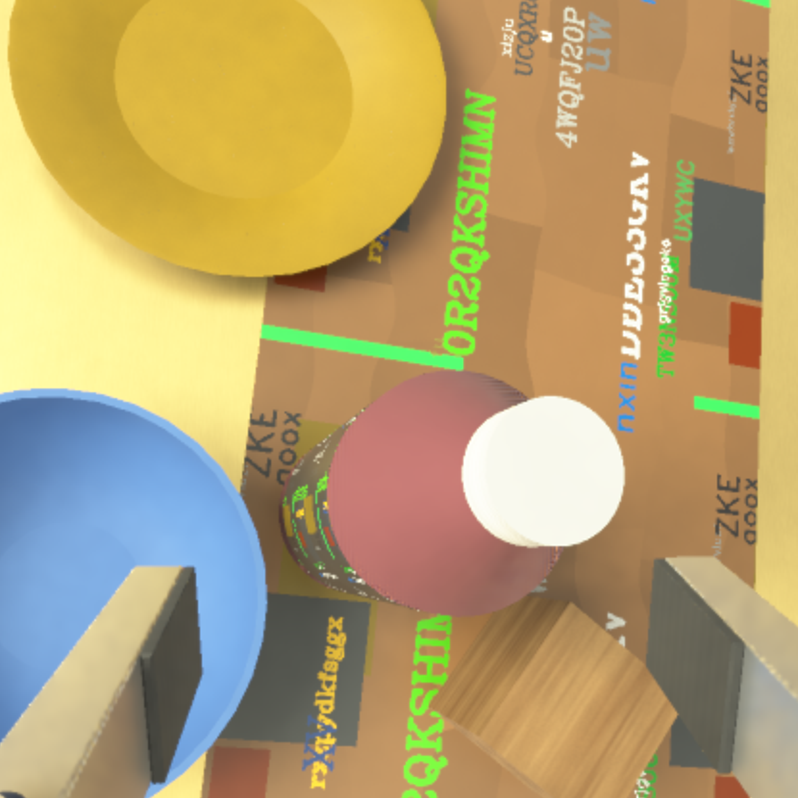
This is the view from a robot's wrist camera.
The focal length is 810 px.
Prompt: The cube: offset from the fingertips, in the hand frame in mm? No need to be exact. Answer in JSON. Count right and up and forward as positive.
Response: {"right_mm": 61, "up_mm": -102, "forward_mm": 135}

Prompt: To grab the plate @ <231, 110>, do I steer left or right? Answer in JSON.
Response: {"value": "left"}

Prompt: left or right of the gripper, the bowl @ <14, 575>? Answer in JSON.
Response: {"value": "left"}

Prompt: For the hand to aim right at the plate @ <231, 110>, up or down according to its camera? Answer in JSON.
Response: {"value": "up"}

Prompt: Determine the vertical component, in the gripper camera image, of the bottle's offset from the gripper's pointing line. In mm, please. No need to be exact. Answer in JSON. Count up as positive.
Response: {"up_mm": 3}

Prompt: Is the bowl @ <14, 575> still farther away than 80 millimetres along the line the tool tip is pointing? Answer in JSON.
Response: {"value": true}

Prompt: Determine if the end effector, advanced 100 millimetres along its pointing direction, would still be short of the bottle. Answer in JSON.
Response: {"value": false}

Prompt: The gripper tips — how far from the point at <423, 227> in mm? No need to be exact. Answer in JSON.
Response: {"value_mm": 264}

